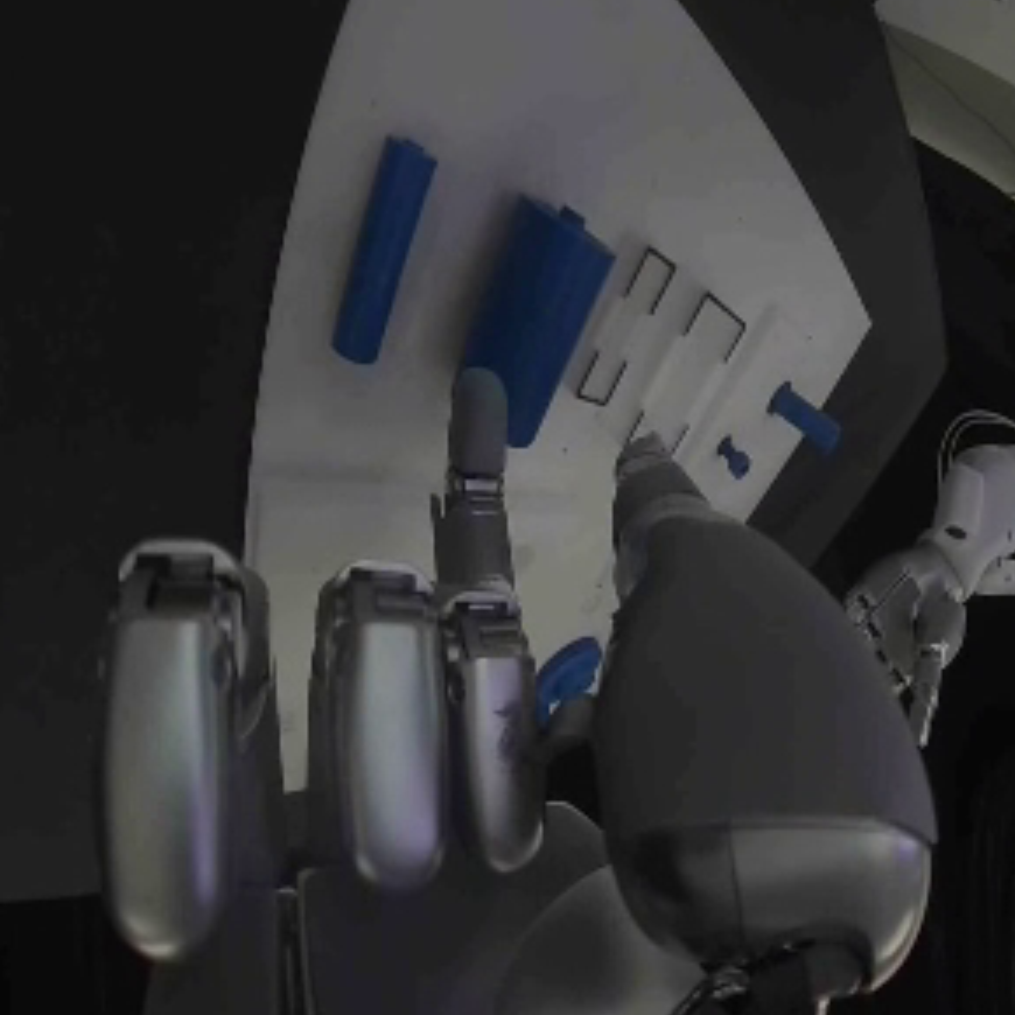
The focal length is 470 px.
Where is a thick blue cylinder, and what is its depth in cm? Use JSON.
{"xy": [547, 285], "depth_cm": 12.7}
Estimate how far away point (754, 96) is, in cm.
15.0
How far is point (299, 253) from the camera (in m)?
0.11
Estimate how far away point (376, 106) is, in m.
0.10
